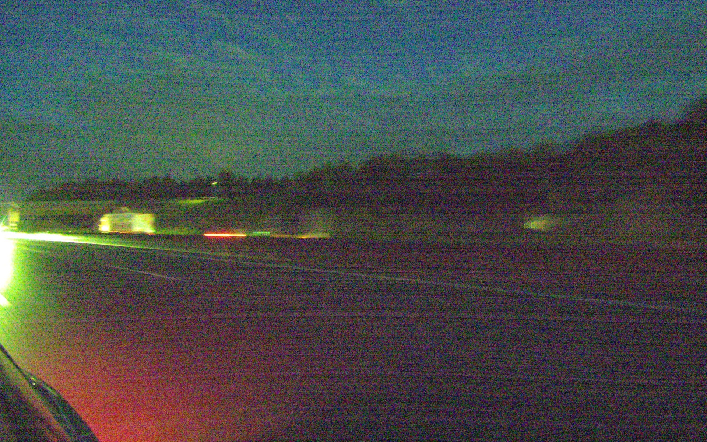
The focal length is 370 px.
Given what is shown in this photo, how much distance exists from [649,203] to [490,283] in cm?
2785

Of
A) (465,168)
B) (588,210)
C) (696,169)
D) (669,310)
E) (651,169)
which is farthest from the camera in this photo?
(465,168)

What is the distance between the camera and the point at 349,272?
11.1m

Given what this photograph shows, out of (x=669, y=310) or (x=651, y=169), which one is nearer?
(x=669, y=310)

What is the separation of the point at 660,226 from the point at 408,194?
2531 cm

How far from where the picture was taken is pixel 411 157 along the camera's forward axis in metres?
48.3

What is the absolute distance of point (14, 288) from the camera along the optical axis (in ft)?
29.8

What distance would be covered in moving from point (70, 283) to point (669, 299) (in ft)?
44.5

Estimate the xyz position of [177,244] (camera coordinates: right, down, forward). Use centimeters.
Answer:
(-979, 138, 2111)

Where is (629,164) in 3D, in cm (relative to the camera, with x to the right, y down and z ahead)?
(2144, -413, 2803)

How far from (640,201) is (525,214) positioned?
319 inches

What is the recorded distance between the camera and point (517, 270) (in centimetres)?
887

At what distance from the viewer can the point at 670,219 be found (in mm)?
25988

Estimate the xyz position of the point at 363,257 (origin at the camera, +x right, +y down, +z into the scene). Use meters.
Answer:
(0.49, 1.20, 12.05)

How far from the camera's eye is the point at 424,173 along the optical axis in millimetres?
43210

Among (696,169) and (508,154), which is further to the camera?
(508,154)

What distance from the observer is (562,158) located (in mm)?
32539

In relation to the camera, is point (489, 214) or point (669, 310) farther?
point (489, 214)

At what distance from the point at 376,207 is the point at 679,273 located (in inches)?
1540

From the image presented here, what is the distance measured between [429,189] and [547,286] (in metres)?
32.6

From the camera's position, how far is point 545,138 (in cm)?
3410

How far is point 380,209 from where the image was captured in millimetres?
45045

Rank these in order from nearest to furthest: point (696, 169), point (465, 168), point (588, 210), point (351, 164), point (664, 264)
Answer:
1. point (664, 264)
2. point (696, 169)
3. point (588, 210)
4. point (465, 168)
5. point (351, 164)
